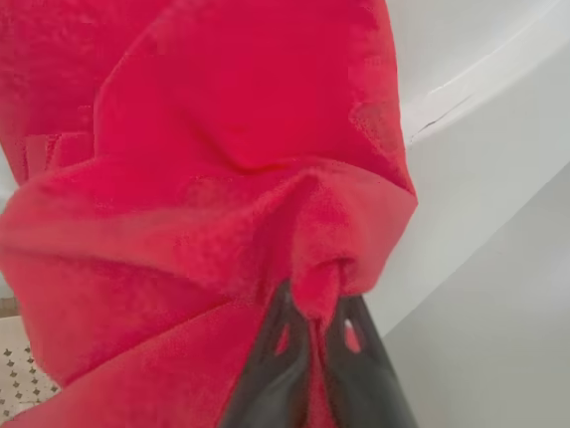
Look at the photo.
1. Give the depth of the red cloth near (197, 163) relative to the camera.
roughly 6.4 in
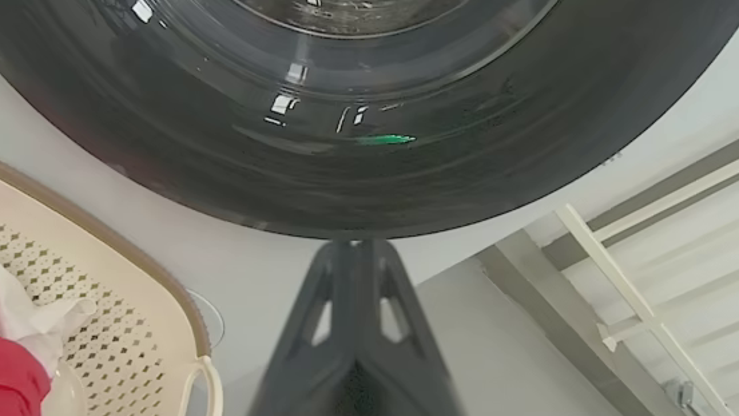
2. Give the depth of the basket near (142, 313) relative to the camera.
roughly 21.5 in
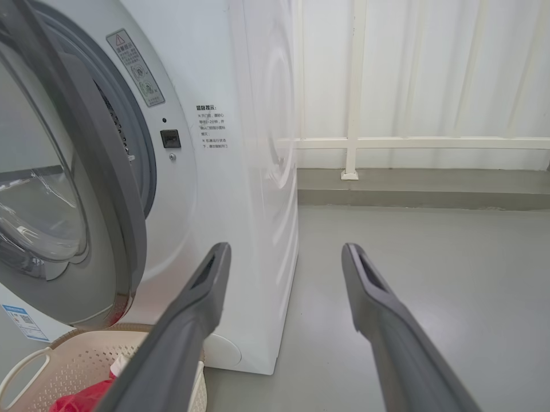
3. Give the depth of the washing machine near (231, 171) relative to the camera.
roughly 12.6 in
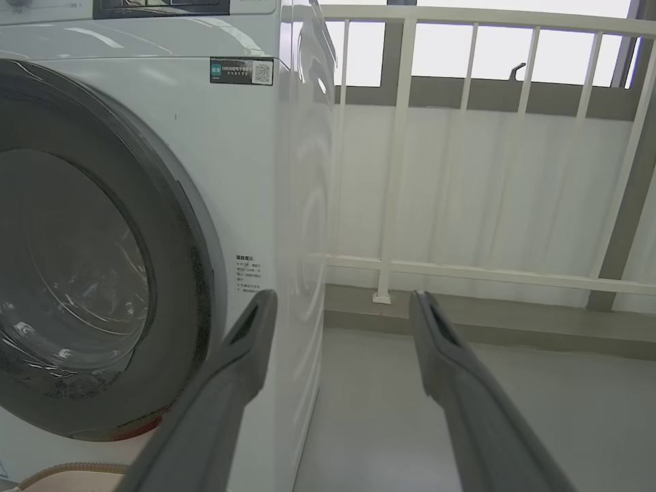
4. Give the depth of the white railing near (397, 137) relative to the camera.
roughly 42.5 in
